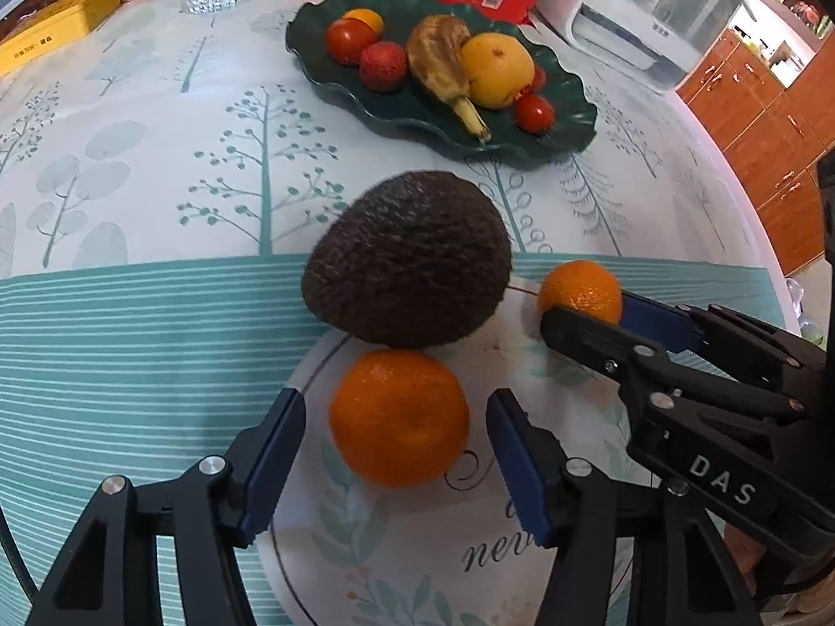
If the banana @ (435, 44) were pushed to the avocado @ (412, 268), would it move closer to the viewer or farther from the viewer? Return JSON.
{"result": "closer"}

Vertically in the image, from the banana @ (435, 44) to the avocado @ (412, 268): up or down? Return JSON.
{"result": "down"}

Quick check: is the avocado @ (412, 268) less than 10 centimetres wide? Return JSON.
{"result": true}

